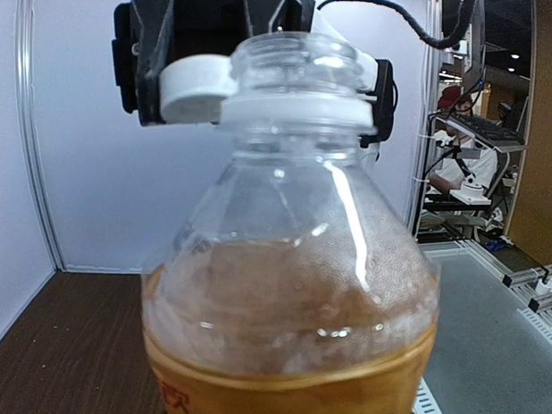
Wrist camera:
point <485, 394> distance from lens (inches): 13.3
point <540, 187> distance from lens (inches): 76.6
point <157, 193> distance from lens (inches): 27.2
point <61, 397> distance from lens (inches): 13.2
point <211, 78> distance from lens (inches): 2.8
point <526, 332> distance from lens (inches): 17.6
